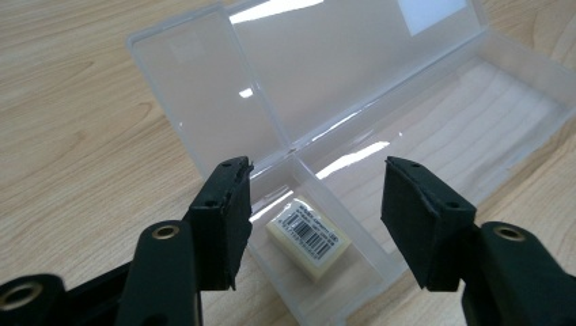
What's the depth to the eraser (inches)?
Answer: 5.0 inches
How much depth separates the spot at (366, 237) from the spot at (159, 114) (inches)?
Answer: 1.8 inches
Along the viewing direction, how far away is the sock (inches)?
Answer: no sock in this image
